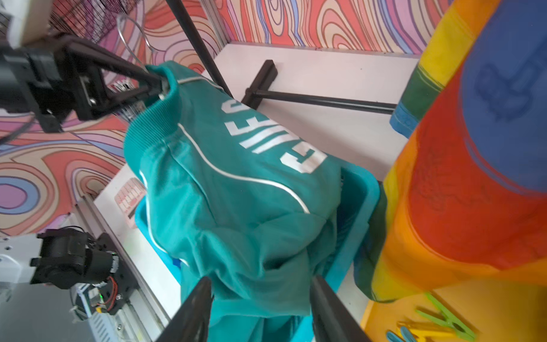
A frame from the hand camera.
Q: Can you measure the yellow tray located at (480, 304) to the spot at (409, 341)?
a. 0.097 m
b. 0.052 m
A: a.
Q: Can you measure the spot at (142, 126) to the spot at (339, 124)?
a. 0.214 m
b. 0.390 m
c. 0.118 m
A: b.
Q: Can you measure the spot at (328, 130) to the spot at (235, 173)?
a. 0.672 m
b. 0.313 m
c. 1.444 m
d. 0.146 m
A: b.
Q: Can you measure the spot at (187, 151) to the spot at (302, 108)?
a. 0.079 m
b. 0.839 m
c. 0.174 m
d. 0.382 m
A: d.
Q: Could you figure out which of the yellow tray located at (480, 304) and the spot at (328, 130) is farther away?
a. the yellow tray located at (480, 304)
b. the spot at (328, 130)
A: b.
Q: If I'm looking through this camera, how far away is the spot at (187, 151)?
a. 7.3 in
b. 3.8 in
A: a.
